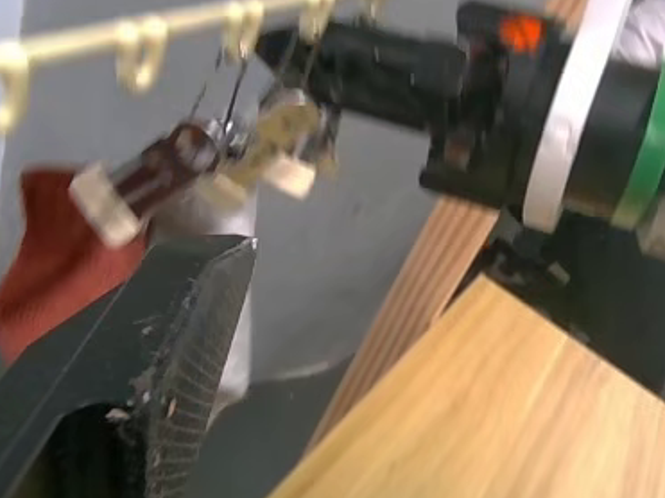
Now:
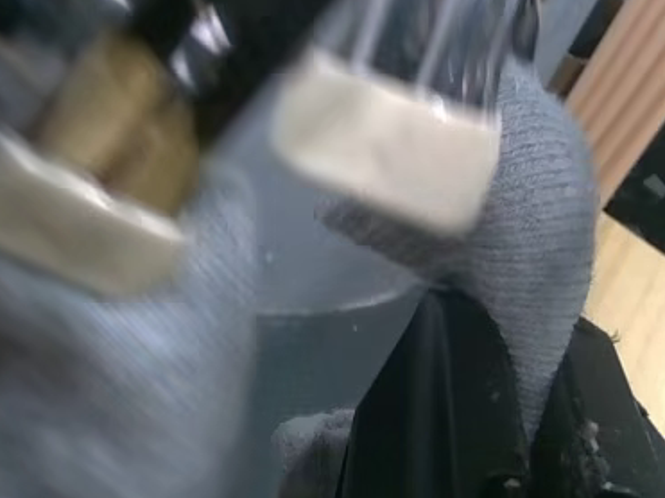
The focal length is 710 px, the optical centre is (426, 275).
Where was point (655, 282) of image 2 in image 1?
[519, 324]
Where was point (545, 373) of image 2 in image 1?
[379, 265]
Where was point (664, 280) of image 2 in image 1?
[526, 323]
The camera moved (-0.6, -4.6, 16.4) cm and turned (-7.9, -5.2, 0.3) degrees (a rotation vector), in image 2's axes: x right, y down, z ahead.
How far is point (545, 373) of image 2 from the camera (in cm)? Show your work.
In image 1: (379, 265)
Lens distortion: small
With the camera's turn undone = (379, 265) rotated by (7.9, 5.2, -0.3) degrees = (443, 166)
Disparity in y = 166 − 373 = -207 px
Pixels from centre = 166 − 275 = -109 px
Depth = (focal length × move down − pixels from centre × move ahead) ÷ disparity = (710 × (-4.6) − (-109) × 16.4) ÷ (-207) = (-3266 − (-1787.6)) ÷ (-207) = -1478.4 ÷ (-207) = 7.1 cm
